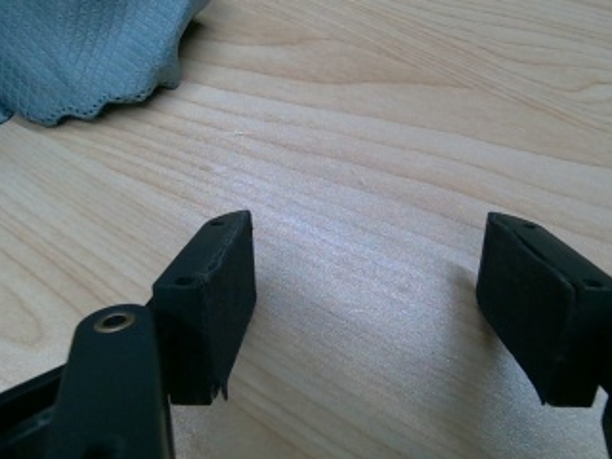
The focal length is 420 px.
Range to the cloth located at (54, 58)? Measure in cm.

14.1 cm

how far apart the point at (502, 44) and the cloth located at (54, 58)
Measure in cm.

15.6 cm

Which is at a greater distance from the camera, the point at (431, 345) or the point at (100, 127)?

the point at (100, 127)

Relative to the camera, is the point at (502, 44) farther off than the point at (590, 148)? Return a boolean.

true

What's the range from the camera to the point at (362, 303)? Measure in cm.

10.4 cm

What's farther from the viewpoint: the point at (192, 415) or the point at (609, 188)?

the point at (609, 188)

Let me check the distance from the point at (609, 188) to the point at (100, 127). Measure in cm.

15.9 cm

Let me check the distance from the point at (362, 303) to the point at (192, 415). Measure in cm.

4.7 cm

